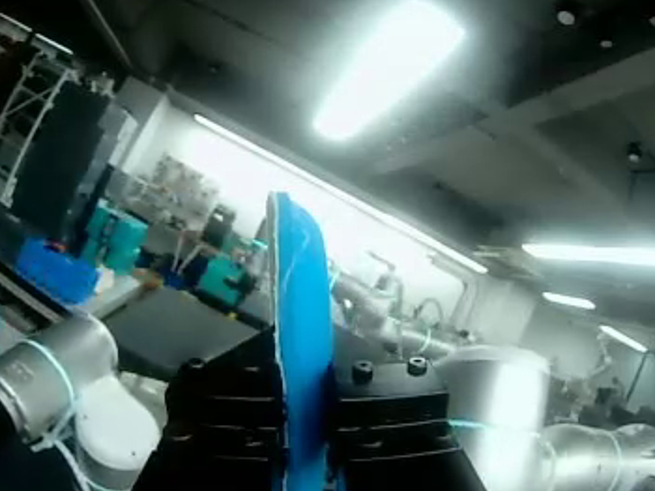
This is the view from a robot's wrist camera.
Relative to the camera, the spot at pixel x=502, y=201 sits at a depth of 4.962 metres.
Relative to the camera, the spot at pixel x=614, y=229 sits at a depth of 3.732 metres.
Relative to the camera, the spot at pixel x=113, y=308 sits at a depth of 1.535 metres.
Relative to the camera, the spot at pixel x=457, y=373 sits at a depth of 0.368 metres.
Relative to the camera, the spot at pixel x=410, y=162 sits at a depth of 4.613 metres.
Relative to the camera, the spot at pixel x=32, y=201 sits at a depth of 1.475 metres.
